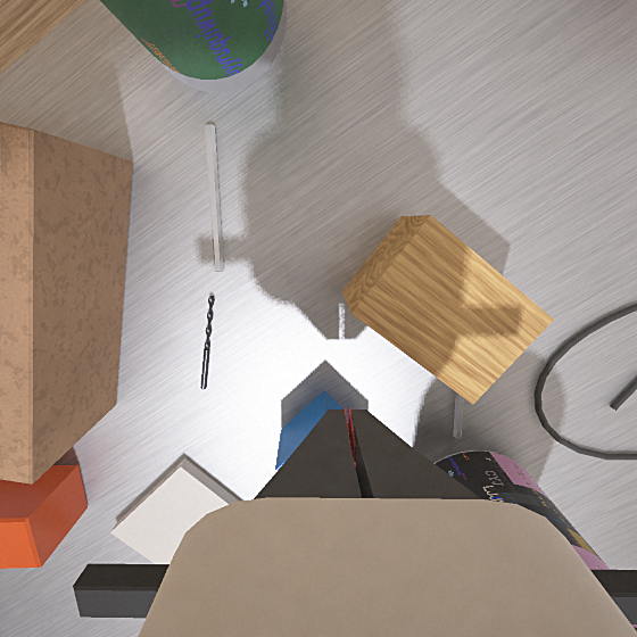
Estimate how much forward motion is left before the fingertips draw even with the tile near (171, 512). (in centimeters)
3.2
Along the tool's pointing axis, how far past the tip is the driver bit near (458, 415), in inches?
1.6
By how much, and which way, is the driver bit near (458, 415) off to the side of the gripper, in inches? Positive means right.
+2.4
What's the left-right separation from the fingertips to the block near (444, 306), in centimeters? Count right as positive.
+3.5
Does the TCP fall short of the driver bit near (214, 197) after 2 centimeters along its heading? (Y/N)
Y.
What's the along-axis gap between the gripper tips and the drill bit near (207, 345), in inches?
1.5
